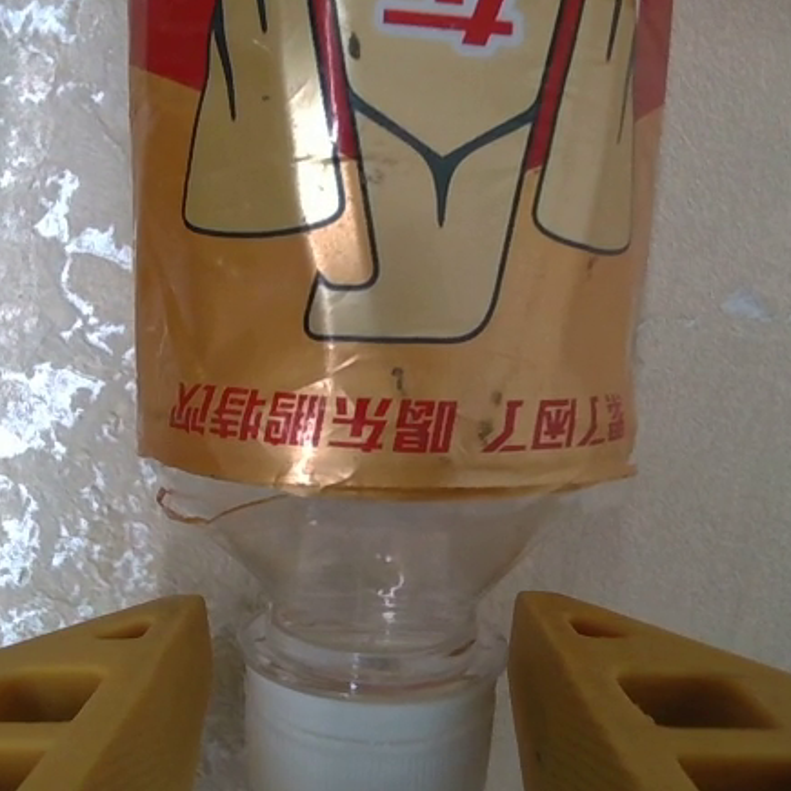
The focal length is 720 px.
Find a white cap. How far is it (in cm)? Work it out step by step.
Position in the image: (410, 750)
Endpoints: (247, 737), (487, 748)
Size in the image = √((487 − 247)² + (748 − 737)²) = 240 px
Actual size ≈ 2.7 cm
Depth = focal length × actual size ÷ size in the image = 720 × 2.7 ÷ 240 = 8.1 cm
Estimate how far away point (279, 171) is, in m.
0.06
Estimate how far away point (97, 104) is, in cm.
11.4
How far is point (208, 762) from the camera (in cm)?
11.5
